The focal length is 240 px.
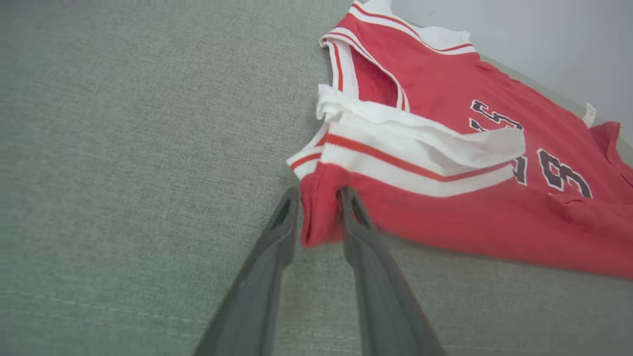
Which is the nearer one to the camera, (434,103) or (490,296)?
(490,296)

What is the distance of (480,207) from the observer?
0.529 feet

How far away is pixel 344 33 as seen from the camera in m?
0.201

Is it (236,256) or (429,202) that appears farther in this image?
(429,202)

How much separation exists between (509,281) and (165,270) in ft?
0.670

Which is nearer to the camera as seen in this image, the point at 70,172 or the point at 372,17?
the point at 70,172

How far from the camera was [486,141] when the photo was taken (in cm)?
14.6

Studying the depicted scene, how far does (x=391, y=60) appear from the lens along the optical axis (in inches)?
8.64

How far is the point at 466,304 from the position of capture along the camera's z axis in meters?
0.139

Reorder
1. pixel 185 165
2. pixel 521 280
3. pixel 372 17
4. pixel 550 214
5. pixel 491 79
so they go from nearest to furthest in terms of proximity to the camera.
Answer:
pixel 185 165, pixel 521 280, pixel 550 214, pixel 372 17, pixel 491 79

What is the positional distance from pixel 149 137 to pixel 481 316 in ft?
0.714

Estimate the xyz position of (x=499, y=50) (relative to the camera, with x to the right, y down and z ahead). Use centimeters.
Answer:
(45.3, -34.7, 56.8)

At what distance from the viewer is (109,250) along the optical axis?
0.103 m

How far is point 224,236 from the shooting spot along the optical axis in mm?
119

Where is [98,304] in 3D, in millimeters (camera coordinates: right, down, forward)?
(-92, 48, 95)

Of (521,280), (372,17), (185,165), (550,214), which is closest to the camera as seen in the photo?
(185,165)

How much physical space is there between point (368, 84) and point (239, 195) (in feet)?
0.457

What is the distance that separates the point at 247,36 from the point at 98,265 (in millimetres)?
182

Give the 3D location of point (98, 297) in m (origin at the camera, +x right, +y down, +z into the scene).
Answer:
(-0.092, 0.046, 0.096)

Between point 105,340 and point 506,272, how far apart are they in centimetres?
22.3

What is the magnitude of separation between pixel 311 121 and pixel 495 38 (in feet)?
2.172

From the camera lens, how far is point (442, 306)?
135mm

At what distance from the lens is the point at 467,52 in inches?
10.70
